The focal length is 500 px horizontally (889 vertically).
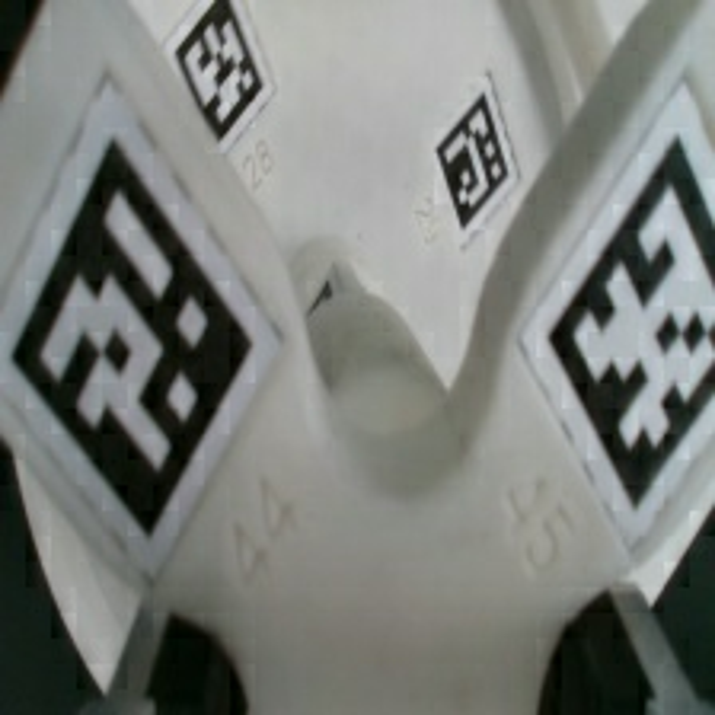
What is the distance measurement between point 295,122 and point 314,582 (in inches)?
4.94

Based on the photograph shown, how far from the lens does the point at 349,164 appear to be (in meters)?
0.175

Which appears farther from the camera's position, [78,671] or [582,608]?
[78,671]

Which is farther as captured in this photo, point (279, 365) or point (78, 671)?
point (78, 671)

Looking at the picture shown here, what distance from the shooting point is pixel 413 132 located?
0.176 meters

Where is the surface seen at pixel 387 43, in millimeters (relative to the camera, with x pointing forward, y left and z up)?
(171, -9, 59)

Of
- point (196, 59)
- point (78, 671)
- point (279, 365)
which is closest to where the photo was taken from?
point (279, 365)

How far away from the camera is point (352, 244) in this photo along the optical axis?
0.179 m

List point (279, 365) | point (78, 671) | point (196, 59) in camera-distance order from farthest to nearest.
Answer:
point (78, 671) > point (196, 59) > point (279, 365)

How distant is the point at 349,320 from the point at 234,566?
54 mm

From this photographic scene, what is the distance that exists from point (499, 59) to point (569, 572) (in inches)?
5.41

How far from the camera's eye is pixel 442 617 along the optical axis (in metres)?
0.063

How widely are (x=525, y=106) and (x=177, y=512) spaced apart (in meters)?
0.158

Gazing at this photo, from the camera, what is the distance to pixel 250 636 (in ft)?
0.206

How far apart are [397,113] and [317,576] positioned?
0.427 ft

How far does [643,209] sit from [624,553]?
24 mm

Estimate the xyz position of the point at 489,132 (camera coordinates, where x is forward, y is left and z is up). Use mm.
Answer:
(180, -45, 44)

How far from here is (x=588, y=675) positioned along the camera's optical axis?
0.203 feet

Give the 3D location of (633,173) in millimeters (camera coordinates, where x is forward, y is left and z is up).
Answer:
(51, -27, 10)

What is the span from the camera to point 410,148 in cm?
17.7

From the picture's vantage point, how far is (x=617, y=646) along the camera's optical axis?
0.204 feet

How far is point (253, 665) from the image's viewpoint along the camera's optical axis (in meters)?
0.064

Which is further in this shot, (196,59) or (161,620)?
(196,59)
